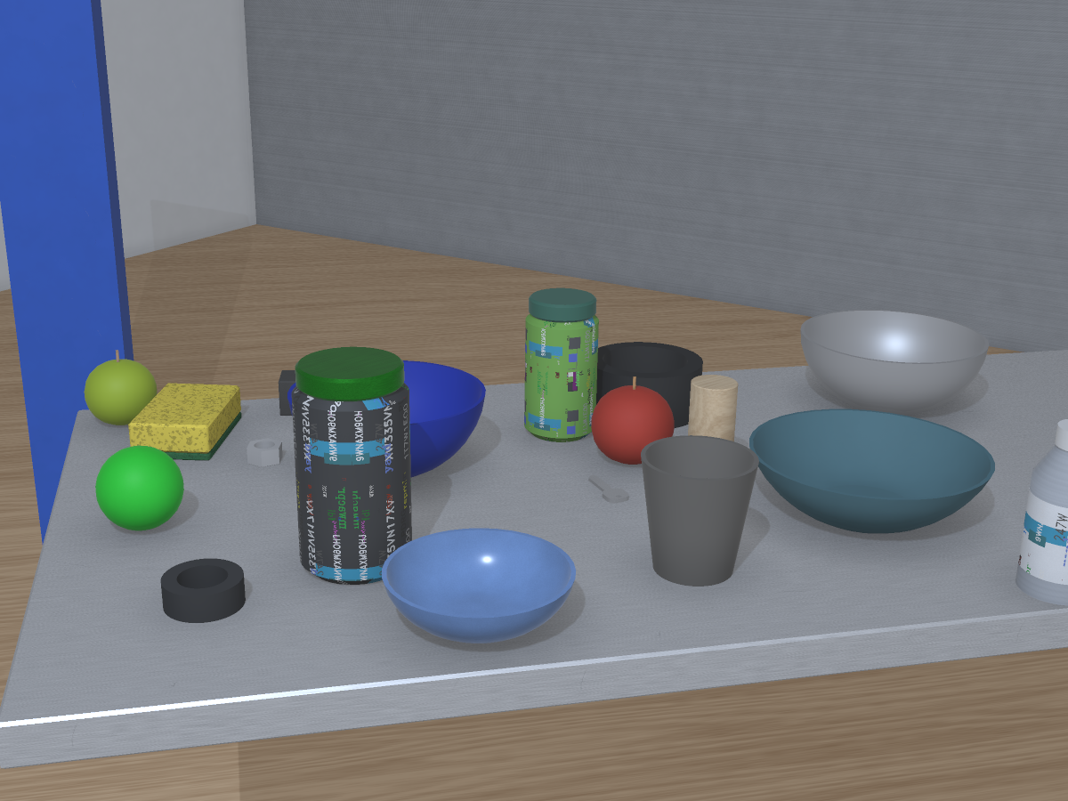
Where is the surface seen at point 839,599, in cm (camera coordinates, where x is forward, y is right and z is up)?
(88.1, 20.1, -13.1)

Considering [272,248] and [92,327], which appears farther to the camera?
[272,248]

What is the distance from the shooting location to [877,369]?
1.15 meters

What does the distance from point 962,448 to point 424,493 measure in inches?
16.28

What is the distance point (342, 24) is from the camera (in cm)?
447.5

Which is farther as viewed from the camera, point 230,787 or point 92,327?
point 92,327

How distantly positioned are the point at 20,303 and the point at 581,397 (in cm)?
121.6

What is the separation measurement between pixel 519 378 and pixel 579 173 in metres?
1.06

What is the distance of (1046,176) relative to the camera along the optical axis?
3454 millimetres

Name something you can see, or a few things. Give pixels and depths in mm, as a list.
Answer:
- key (609, 491): 1030 mm
- cup (697, 506): 865 mm

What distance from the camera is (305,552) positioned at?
891 mm

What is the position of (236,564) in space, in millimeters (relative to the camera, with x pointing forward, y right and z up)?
(873, -194, -107)

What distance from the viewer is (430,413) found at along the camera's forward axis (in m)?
1.13

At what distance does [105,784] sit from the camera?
1778 mm

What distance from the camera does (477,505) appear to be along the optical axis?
3.321 ft

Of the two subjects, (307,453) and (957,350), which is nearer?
(307,453)

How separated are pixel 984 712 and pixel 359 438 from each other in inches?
56.27

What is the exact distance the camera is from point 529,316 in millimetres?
1118
